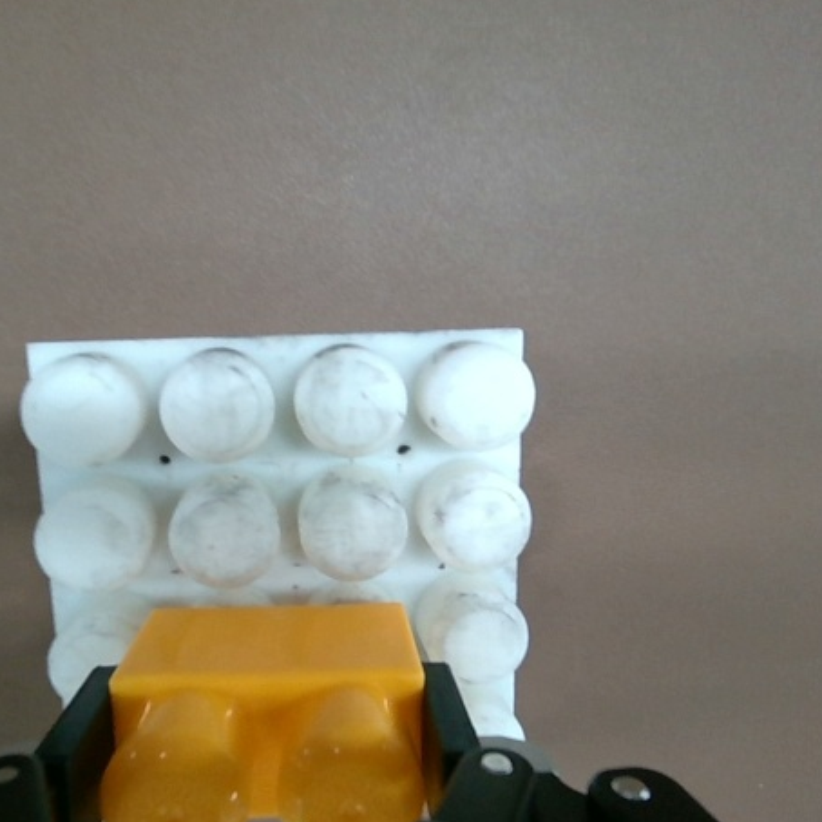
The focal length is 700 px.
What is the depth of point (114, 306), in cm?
17.9
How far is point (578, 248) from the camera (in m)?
0.185
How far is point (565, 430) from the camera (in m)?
0.195
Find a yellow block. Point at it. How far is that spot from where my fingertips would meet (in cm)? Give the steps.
Where the fingertips would meet: at (273, 695), depth: about 16.4 cm
Yellow block: at (268, 710), depth: about 13.5 cm
Forward = object depth - fingertip depth = 13.5 - 16.4 = -2.9 cm
Right of the fingertips: about 0.1 cm
Down from the fingertips: about -0.8 cm
Straight-line distance = sqrt(forward^2 + right^2 + down^2) = sqrt((-2.9)^2 + 0.1^2 + (-0.8)^2) = 3.0 cm
